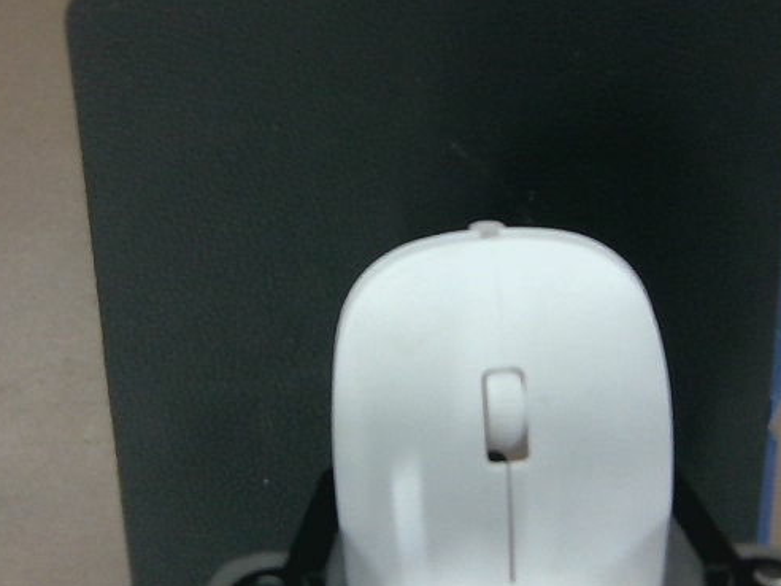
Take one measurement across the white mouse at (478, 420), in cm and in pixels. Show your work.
Physical size ≈ 6.1 cm
Endpoints: (334, 420), (670, 420)
Size in the image = 670 - 334 = 336 px
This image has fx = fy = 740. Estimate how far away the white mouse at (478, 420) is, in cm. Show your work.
Depth = focal length · physical size / size in the image = 740 · 6.1 / 336 = 13.4 cm
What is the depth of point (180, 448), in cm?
18.2
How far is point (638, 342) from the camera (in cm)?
13.3
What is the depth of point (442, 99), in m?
0.168
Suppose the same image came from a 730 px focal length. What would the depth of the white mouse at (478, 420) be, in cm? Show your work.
Depth = focal length · physical size / size in the image = 730 · 6.1 / 336 = 13.3 cm
